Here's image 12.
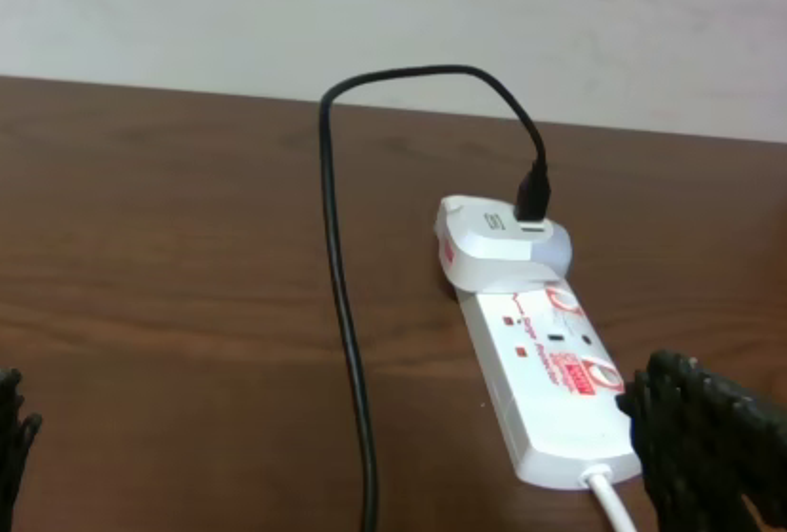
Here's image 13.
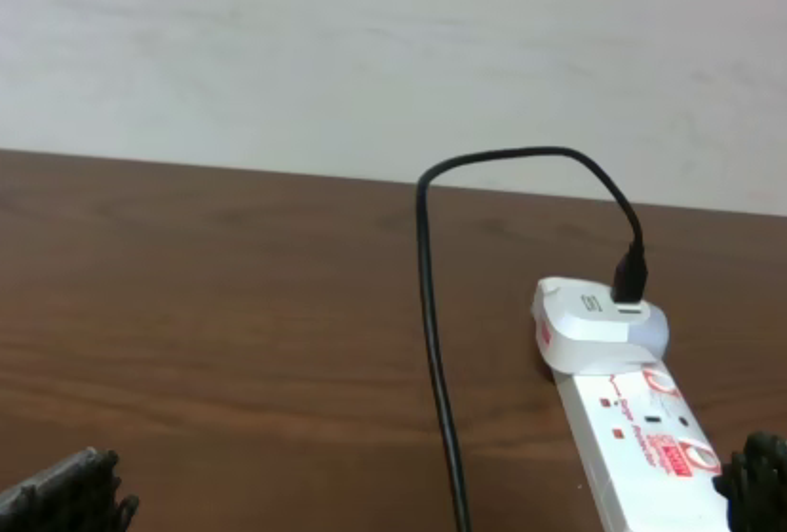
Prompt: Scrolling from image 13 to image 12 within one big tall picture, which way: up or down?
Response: down

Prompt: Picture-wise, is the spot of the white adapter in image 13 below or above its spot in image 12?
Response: below

